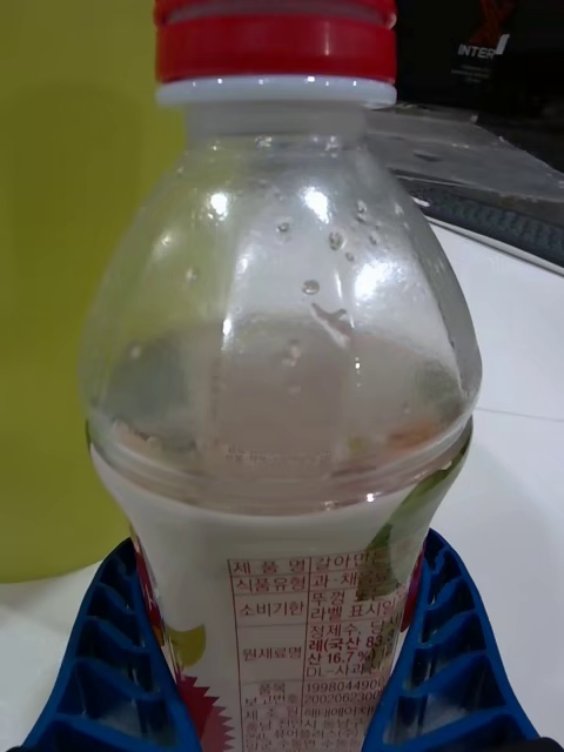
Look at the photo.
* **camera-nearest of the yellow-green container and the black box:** the yellow-green container
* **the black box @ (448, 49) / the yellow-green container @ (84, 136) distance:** 5786 mm
